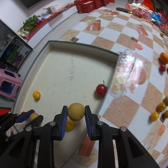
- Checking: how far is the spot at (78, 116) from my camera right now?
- around 0.10 meters
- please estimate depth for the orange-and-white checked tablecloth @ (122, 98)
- around 0.16 meters
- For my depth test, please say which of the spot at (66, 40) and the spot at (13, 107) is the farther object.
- the spot at (66, 40)
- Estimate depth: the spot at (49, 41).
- around 0.20 meters
